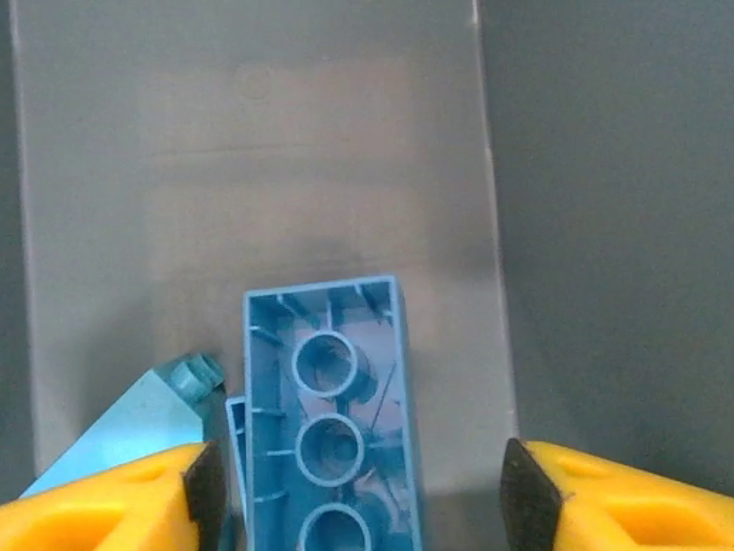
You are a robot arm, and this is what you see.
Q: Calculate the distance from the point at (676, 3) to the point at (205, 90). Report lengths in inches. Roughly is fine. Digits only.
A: 4
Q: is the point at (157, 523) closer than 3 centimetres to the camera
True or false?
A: false
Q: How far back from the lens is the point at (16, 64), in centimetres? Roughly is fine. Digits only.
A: 14
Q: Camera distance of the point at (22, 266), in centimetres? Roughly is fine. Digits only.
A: 14
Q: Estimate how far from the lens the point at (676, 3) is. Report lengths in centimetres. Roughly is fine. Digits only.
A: 8
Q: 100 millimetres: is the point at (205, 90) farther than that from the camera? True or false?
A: true
